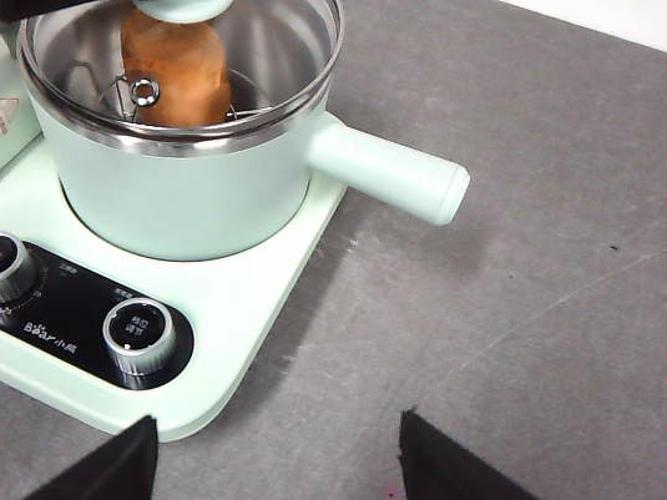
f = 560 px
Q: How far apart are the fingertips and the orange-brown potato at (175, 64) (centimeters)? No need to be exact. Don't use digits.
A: Twenty-one centimetres.
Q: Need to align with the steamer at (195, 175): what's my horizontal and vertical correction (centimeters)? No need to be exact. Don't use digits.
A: Left four centimetres / up three centimetres.
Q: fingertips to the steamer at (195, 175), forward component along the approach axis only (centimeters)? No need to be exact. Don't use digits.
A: Sixteen centimetres.
